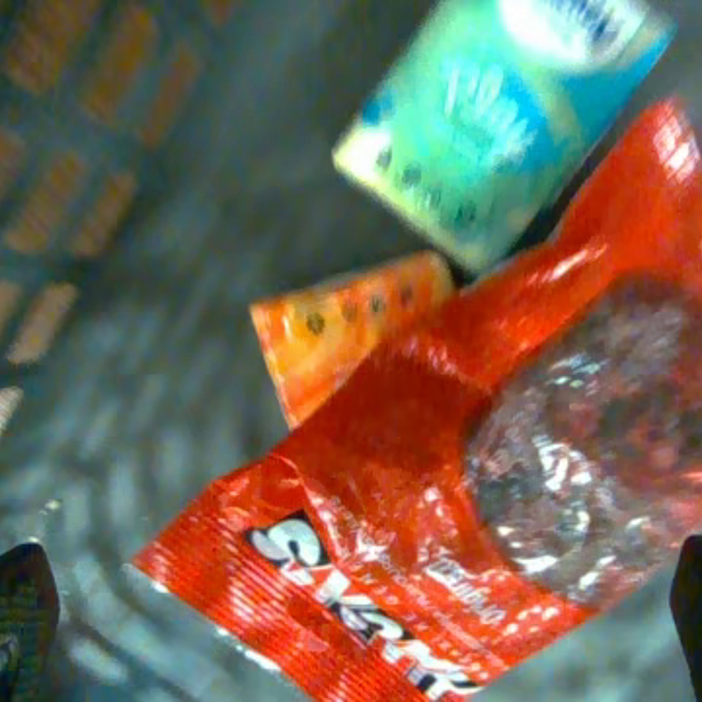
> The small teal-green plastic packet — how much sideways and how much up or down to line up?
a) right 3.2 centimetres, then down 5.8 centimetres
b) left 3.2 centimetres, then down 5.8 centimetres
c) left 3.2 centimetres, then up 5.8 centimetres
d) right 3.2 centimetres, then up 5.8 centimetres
d
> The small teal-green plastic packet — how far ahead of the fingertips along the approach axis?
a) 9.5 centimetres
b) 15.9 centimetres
a
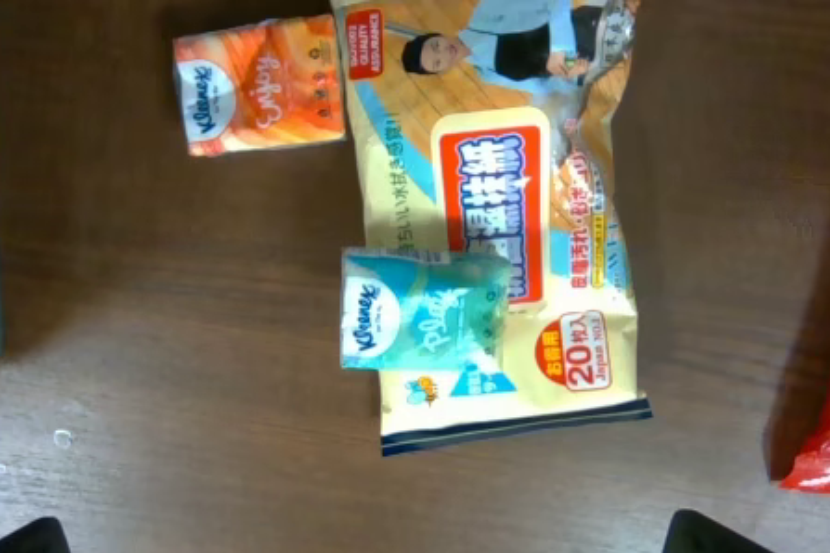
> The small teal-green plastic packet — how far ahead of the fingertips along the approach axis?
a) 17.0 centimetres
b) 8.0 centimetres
a
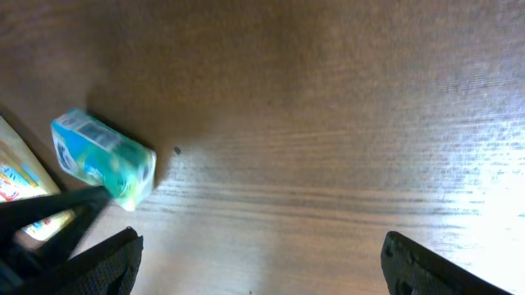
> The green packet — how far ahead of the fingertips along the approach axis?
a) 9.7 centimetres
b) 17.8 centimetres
a
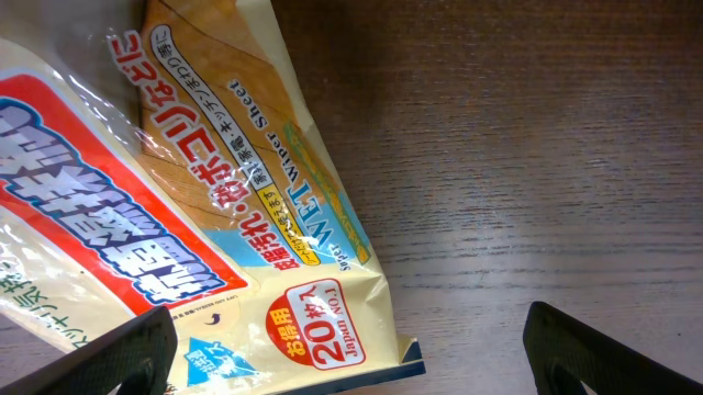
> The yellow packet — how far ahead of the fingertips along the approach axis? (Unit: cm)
1.1 centimetres
